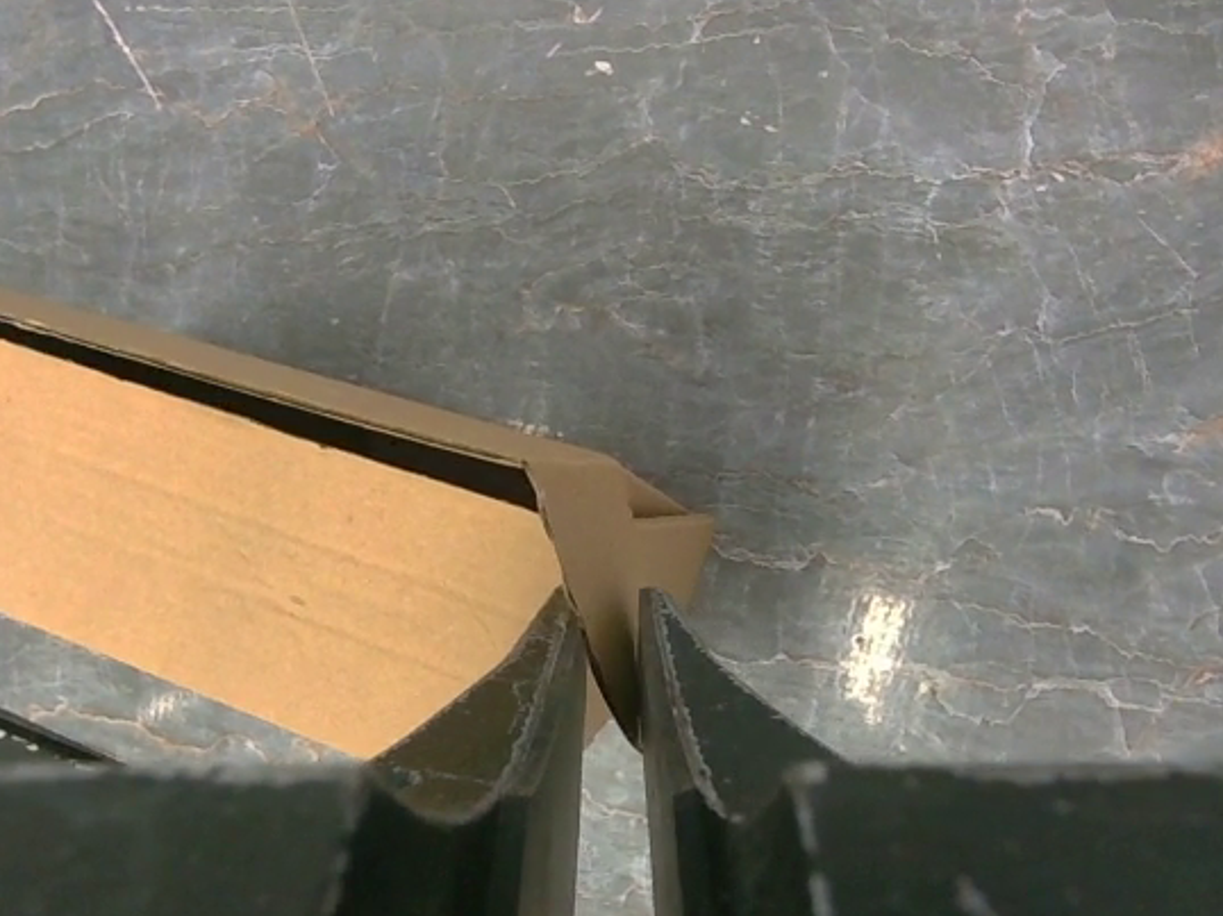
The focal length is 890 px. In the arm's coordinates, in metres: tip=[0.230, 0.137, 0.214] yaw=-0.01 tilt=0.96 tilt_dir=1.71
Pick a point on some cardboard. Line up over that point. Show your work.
Cardboard: at (321, 553)
Spot straight below the gripper: (728, 572)
Gap right in the image ≈ -0.065 m
Gap up in the image ≈ 0.009 m
Image right, in the arm's axes = (cos(yaw), sin(yaw)) = (cos(-0.01), sin(-0.01)) = (1.000, -0.010)
Image up, in the arm's axes = (-sin(yaw), cos(yaw)) = (0.010, 1.000)
Move = gap right · image right + gap up · image up = -0.065 · (1.000, -0.010) + 0.009 · (0.010, 1.000) = (-0.065, 0.010) m
Goal = tip + move = (0.230, 0.137) + (-0.065, 0.010) = (0.165, 0.147) m
Distance to move = √((-0.065)² + 0.010²) = 0.066 m
Lined up before moving (within 0.02 m)? 0.066 ≥ 0.02, so no
